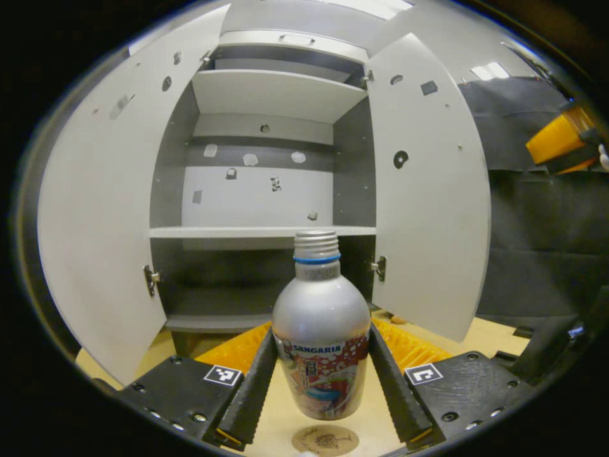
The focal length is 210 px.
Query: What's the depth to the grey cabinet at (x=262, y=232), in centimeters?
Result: Its depth is about 32.7 centimeters.
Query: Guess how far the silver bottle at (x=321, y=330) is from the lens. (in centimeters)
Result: The silver bottle at (x=321, y=330) sits about 9.0 centimeters away.
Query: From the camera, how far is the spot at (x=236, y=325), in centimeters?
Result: It's about 32.4 centimeters away.
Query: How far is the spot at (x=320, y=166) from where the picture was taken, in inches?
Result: It's 25.6 inches away.
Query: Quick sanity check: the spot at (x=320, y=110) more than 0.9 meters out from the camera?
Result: nope
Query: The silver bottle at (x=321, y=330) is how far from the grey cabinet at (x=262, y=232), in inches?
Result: The distance is about 10.0 inches.
